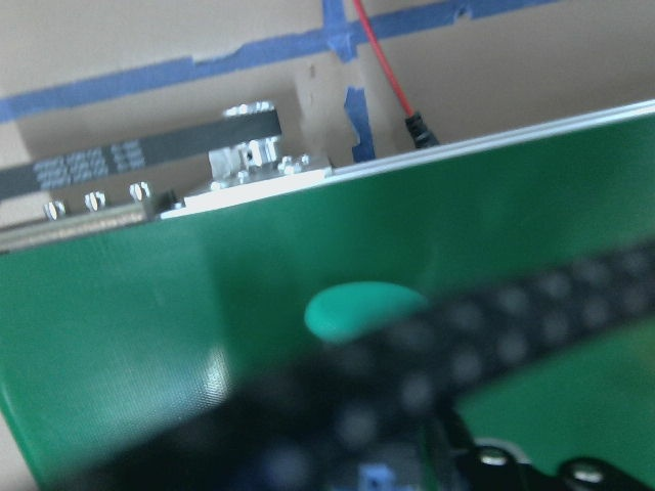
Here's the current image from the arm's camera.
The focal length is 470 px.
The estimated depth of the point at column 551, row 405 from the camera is 177 millimetres.
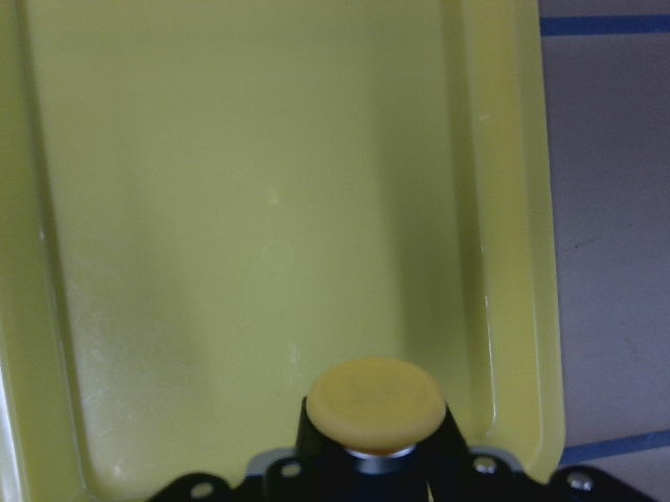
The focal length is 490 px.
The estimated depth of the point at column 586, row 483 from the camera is 102 millimetres.
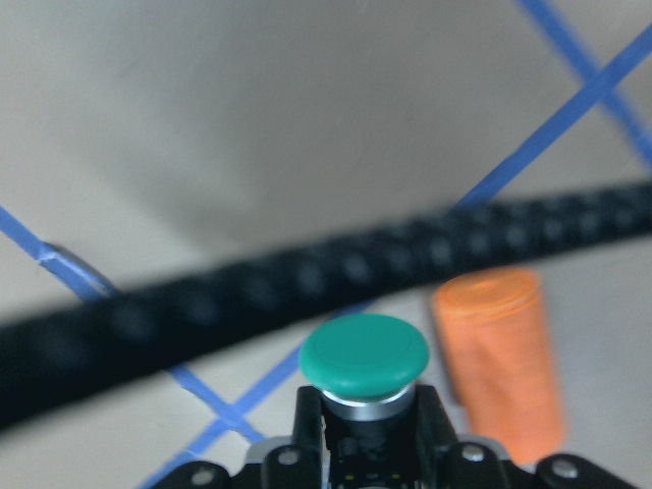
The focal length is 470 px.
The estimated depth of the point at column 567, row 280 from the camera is 252 millimetres.
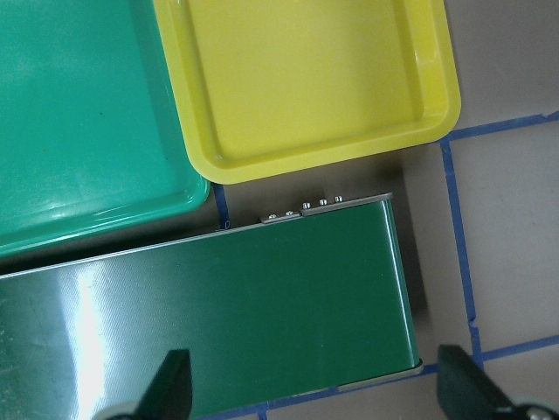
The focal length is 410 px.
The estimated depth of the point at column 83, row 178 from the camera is 361 millimetres.
